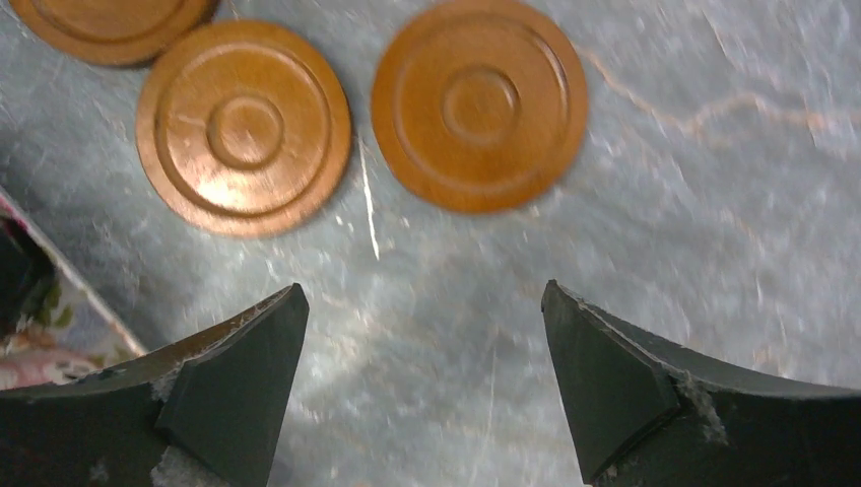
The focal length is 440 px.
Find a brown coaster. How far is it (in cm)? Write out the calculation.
Pixel: (243, 112)
Edges: (183, 38), (303, 218)
Span in the image = sqrt((303 - 183)^2 + (218 - 38)^2) = 216 px
Physical span ≈ 10.8 cm
Depth = focal length * physical span / span in the image = 440 * 10.8 / 216 = 22.0 cm
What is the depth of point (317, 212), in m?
0.233
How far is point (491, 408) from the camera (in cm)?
23.9
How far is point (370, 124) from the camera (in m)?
0.230
